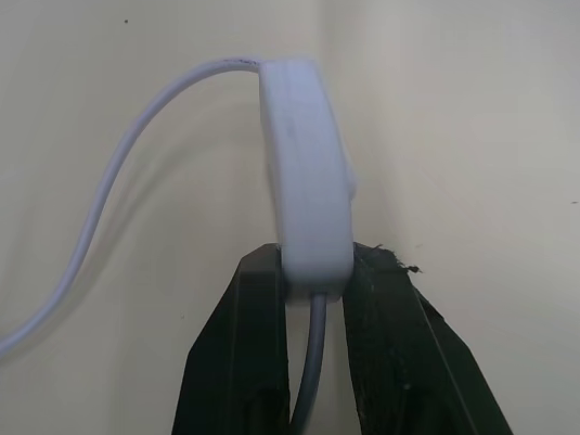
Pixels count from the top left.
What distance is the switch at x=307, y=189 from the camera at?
8.2 centimeters.
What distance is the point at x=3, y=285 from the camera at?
14.2 centimeters.
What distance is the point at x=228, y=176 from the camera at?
14.3 centimeters.
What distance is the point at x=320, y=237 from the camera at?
7.9 centimeters.
